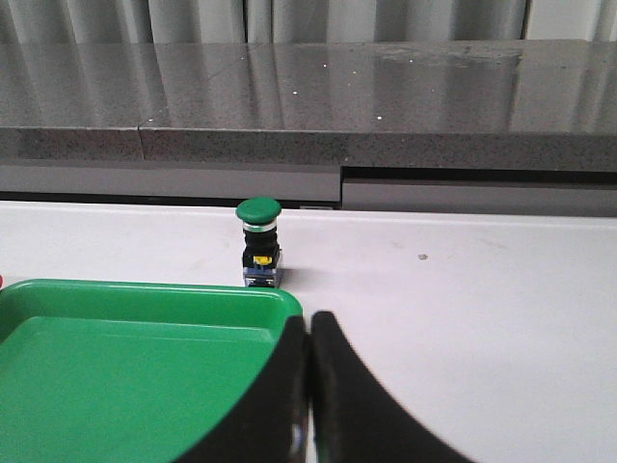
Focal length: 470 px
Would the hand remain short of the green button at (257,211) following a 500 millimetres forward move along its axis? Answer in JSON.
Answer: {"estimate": false}
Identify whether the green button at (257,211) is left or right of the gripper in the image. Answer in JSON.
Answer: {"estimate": "left"}
